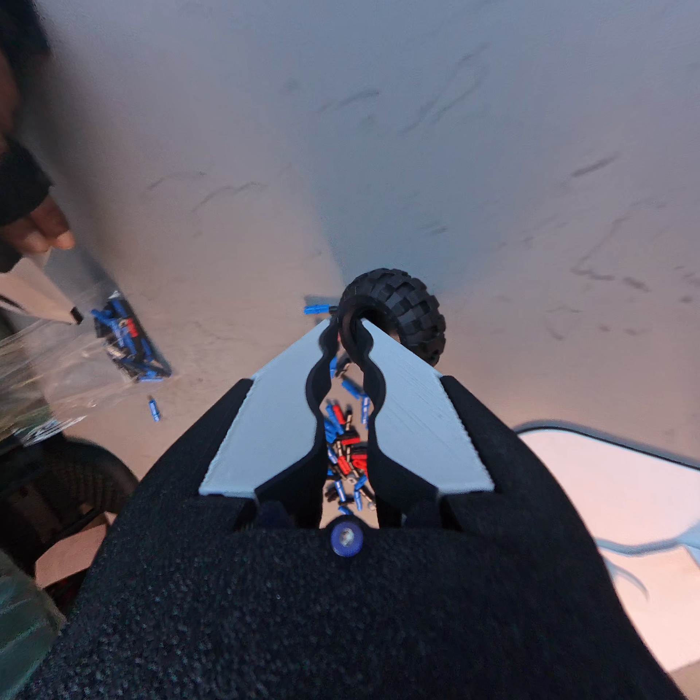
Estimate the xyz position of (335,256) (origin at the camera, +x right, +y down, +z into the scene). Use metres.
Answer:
(-0.008, -0.051, 0.159)

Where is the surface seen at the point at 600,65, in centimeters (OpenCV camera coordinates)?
(8.3, -9.5, 9.8)

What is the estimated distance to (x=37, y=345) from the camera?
0.991 feet

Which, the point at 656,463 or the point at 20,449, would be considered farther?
the point at 20,449

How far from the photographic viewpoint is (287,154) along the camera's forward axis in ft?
0.47

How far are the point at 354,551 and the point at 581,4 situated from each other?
16.8 centimetres

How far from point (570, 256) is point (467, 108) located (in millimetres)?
73

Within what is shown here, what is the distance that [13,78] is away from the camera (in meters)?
0.16

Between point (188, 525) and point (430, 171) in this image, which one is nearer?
point (188, 525)

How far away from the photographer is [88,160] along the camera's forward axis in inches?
7.21

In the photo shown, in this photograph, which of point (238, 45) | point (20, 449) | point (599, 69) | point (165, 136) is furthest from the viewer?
point (20, 449)

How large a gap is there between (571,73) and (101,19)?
211 mm

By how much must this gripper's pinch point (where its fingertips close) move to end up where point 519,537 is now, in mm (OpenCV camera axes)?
(32, 50, -97)

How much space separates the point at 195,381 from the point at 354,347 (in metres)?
0.17

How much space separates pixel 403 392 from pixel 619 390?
0.12 m

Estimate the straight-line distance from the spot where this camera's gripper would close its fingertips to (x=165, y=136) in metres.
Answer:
0.14

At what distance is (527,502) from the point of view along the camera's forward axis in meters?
0.06

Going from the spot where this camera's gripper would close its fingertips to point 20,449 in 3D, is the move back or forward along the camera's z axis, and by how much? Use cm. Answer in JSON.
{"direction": "forward", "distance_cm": 32.6}

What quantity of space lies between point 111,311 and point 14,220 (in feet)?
0.33

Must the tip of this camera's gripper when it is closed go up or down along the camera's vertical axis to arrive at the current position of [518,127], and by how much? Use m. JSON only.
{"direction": "up", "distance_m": 0.070}

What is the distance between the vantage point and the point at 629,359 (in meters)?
0.13

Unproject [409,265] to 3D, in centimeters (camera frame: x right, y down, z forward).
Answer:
(3.0, -4.2, 14.8)

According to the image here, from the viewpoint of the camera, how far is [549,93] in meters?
0.10

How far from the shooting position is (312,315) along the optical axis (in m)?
0.18

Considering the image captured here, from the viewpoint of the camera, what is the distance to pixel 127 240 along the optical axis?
0.20m

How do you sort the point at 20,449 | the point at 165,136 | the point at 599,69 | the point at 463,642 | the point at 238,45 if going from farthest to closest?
1. the point at 20,449
2. the point at 165,136
3. the point at 238,45
4. the point at 599,69
5. the point at 463,642

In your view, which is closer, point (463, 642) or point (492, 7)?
point (463, 642)
